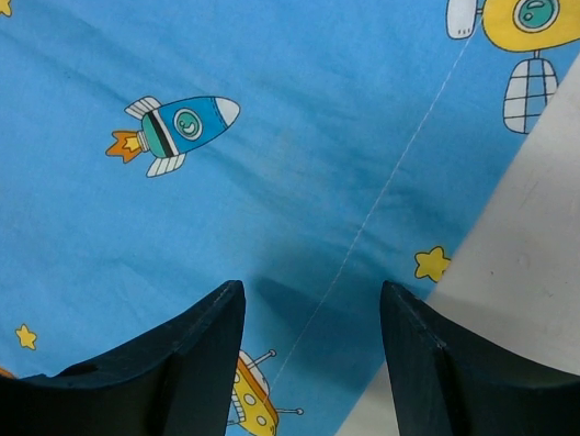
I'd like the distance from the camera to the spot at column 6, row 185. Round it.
About 0.19 m.
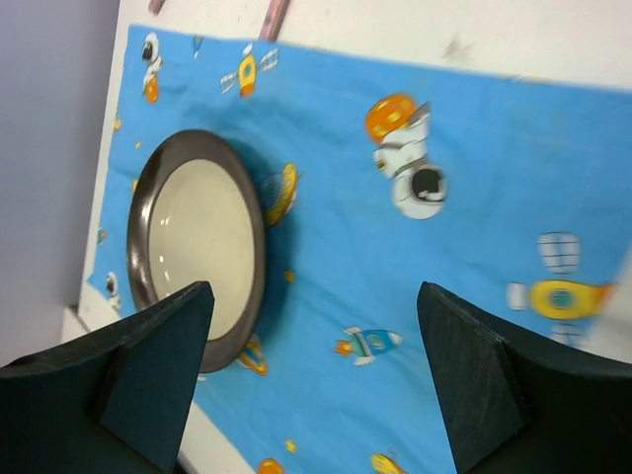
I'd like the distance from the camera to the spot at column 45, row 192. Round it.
About 0.56 m.
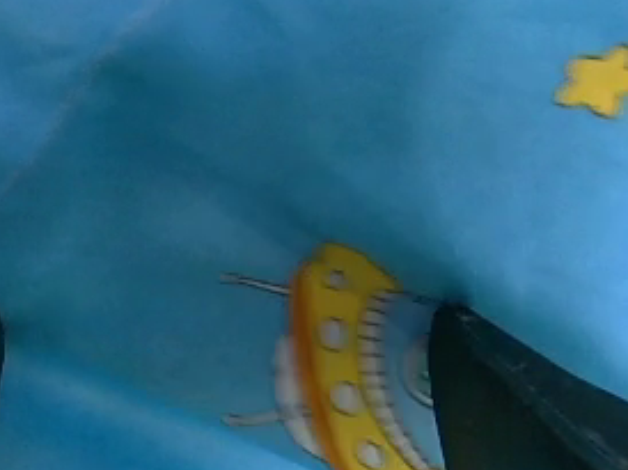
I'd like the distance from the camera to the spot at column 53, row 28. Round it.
About 0.12 m.
